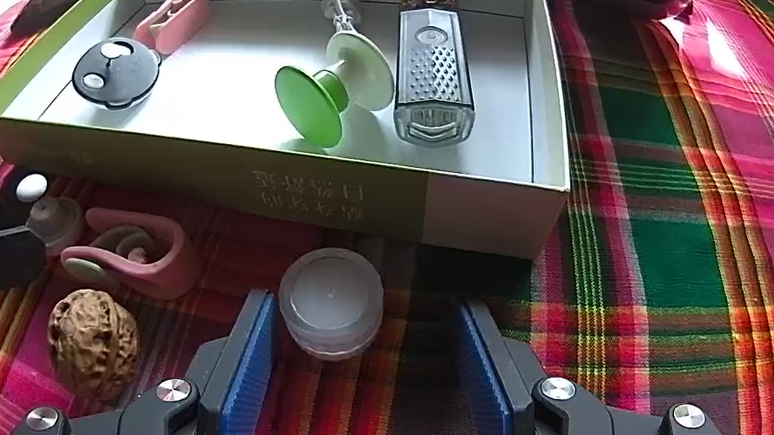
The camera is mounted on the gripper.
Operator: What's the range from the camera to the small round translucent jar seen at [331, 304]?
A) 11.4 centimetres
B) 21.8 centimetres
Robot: A
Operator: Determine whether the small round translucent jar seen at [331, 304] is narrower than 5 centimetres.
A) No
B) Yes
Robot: B
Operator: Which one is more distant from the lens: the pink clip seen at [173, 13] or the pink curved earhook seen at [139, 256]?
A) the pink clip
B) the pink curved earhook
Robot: A
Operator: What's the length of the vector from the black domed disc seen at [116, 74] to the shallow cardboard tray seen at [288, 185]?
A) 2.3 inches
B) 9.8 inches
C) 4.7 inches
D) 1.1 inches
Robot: C
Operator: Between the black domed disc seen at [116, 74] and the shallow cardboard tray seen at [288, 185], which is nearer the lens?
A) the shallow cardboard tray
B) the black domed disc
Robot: A
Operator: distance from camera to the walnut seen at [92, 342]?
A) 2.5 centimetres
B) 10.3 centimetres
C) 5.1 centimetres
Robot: B
